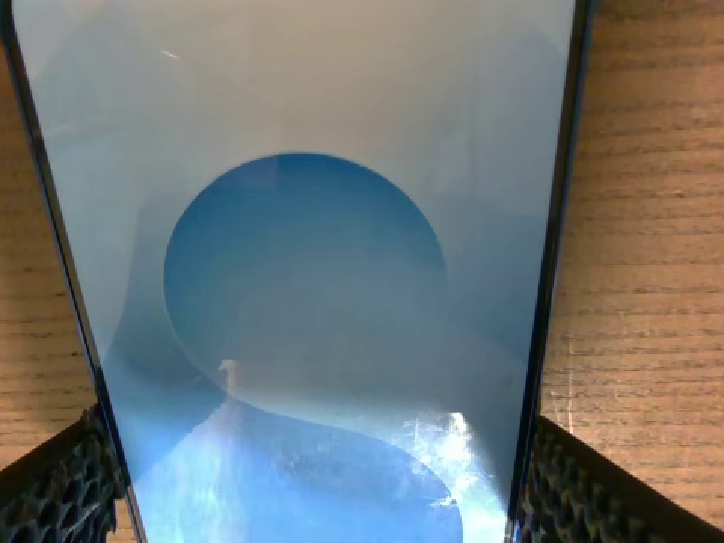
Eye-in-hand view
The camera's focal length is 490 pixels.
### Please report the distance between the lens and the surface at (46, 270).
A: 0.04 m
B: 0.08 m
B

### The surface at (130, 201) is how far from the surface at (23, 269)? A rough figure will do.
0.03 m

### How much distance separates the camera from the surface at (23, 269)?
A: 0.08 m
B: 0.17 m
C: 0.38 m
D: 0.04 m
A

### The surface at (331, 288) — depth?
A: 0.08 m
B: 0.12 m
A

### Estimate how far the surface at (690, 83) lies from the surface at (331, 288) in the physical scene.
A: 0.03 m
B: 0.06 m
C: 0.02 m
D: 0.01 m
B

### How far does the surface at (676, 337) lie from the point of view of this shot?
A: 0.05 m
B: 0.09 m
B

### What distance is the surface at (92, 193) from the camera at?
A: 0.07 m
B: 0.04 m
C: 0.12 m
A

